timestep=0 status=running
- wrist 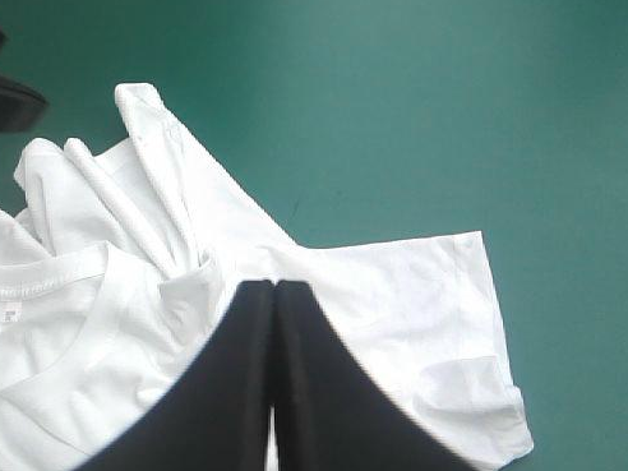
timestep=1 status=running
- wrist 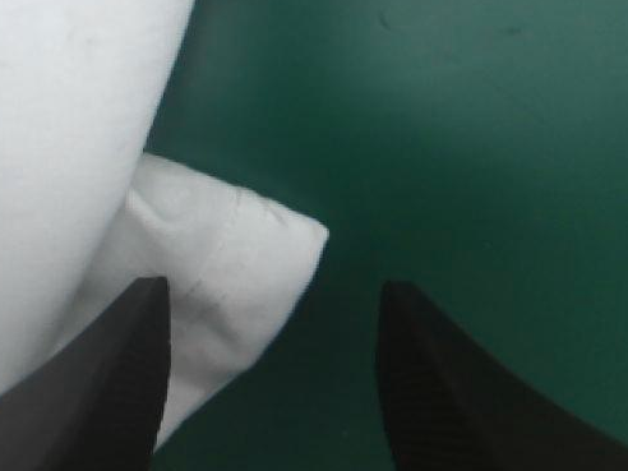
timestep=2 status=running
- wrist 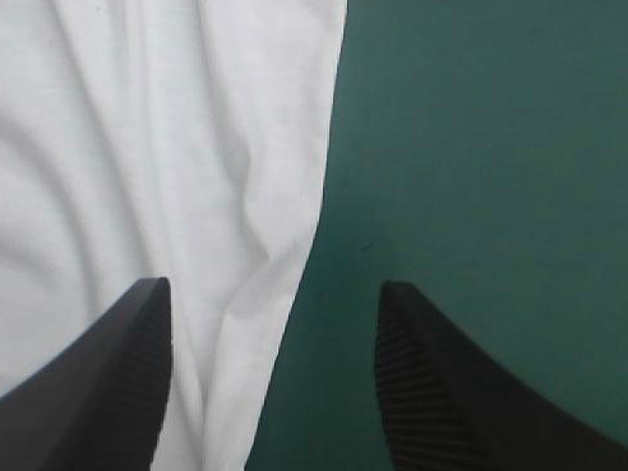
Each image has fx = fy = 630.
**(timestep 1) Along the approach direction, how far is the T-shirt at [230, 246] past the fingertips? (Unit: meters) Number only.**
0.009

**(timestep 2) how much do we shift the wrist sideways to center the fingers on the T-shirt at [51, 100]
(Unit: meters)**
left: 0.109

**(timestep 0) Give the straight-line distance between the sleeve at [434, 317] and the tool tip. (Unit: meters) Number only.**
0.354

